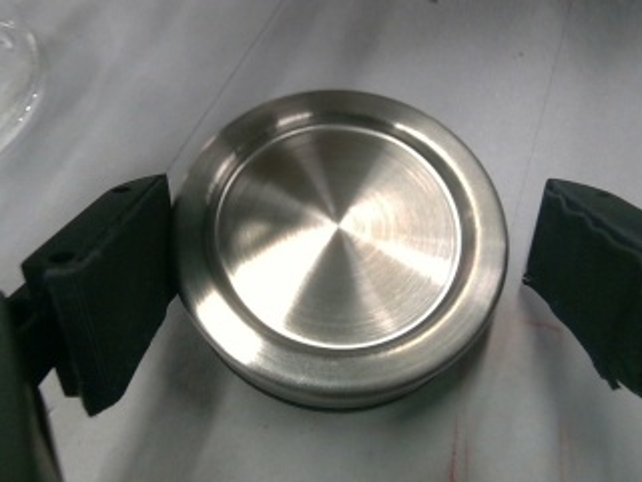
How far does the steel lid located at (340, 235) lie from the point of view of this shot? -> 9.2 cm.
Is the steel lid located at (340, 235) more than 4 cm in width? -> Yes.
